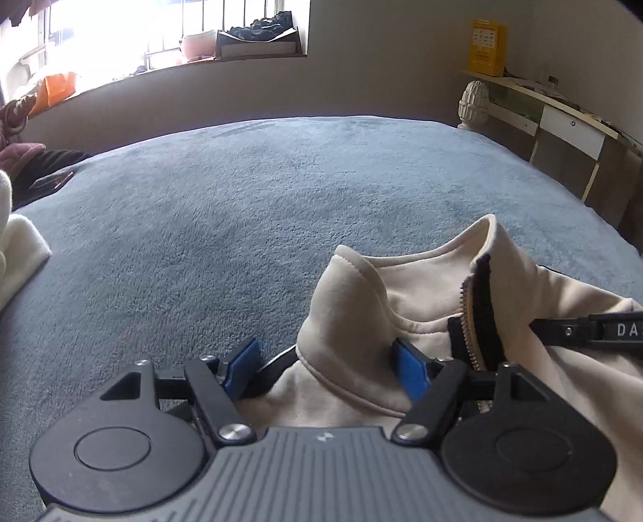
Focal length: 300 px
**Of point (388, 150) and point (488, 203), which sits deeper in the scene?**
point (388, 150)

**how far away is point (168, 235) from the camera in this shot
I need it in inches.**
8.9

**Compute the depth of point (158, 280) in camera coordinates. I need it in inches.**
7.4

